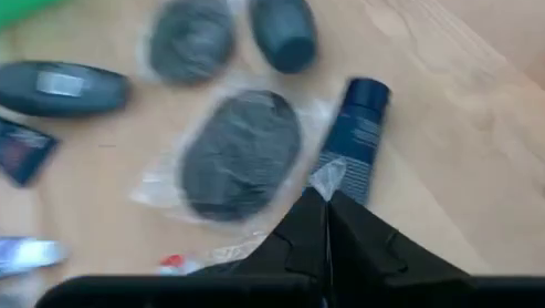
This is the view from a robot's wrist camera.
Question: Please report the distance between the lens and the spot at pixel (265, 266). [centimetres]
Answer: Estimated at 6.2 cm.

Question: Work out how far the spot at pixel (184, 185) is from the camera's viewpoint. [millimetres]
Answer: 249 mm.

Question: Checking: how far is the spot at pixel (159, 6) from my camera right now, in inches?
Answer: It's 13.2 in away.

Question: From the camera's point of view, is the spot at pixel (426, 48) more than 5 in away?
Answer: yes

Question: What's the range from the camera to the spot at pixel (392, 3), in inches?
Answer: About 10.4 in from the camera.

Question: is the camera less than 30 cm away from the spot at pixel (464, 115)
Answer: yes

